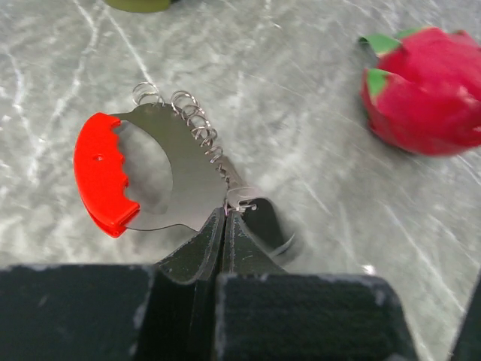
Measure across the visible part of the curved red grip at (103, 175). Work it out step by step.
True size ≈ 2.6 cm
Opposite edges: (77, 181), (122, 171)
Size in pixels = √((122 - 77)² + (181 - 171)²) = 46 px
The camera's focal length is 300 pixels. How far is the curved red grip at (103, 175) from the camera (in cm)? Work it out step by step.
Depth = focal length · true size / size in pixels = 300 · 2.6 / 46 = 17.0 cm
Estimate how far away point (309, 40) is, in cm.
31.7
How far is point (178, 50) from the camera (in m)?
0.29
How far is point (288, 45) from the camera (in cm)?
31.0
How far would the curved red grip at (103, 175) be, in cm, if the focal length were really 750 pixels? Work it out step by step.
Depth = focal length · true size / size in pixels = 750 · 2.6 / 46 = 42.4 cm
